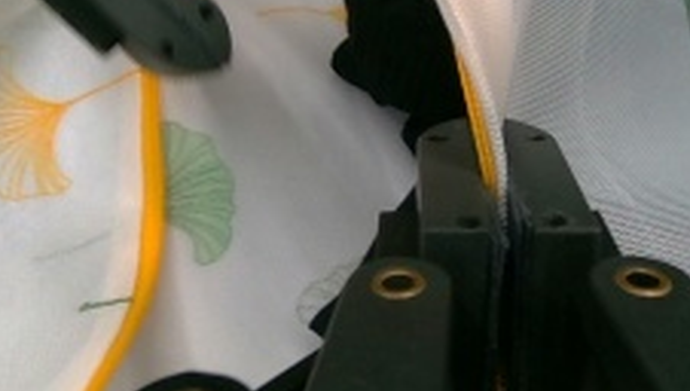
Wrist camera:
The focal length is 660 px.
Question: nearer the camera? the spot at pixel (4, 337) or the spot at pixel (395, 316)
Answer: The spot at pixel (395, 316), it seems.

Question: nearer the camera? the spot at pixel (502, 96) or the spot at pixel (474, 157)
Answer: The spot at pixel (474, 157), it seems.

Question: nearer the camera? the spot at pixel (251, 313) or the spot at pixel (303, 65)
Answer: The spot at pixel (251, 313), it seems.

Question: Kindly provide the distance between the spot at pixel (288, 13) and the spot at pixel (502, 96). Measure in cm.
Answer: Around 13.1 centimetres.

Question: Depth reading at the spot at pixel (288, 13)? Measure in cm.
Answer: Roughly 24.0 centimetres from the viewpoint.

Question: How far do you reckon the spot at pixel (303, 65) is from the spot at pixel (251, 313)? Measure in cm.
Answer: Close to 8.6 centimetres.

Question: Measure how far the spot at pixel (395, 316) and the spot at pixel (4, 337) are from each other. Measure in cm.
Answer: About 16.5 centimetres apart.

